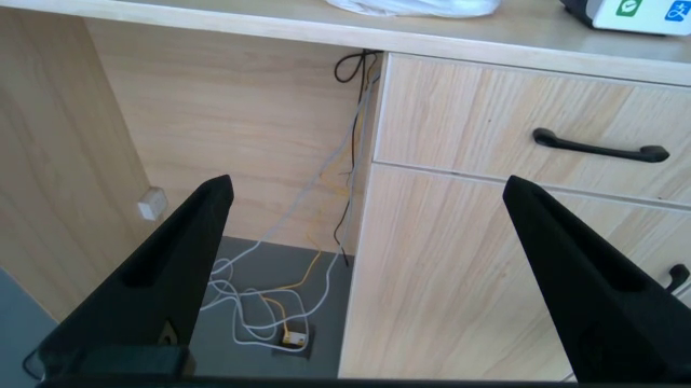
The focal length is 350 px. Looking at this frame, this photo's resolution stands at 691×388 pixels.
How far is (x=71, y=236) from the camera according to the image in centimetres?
91.5

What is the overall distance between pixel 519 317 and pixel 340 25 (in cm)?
51.3

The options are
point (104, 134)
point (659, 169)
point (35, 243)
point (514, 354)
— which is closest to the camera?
point (659, 169)

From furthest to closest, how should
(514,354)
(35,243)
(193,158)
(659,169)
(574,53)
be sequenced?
1. (193,158)
2. (35,243)
3. (514,354)
4. (659,169)
5. (574,53)

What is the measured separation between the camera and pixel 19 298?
1.122 metres

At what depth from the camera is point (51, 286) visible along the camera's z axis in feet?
2.902

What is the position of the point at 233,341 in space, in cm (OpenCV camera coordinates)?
(-31.7, 39.9, 104.9)

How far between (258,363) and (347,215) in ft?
1.626

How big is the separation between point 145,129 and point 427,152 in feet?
3.037

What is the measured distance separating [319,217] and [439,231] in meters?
0.716

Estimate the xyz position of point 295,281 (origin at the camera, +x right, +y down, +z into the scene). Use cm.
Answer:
(-15.5, 25.3, 116.8)

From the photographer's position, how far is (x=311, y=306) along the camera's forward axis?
1.118 metres

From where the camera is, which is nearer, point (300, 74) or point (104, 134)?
point (300, 74)

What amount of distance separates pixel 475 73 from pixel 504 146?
0.088 metres

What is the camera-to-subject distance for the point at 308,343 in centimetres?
105.0

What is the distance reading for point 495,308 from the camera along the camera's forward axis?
568 millimetres

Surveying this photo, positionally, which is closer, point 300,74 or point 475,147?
point 475,147

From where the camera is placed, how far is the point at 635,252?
17.49 inches

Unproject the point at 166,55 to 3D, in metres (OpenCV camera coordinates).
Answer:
(-0.423, -0.358, 0.861)

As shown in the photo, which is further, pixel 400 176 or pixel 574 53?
pixel 400 176

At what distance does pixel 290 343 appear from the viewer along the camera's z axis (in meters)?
1.047

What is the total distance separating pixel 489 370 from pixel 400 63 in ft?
2.095

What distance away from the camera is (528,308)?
55.5 centimetres
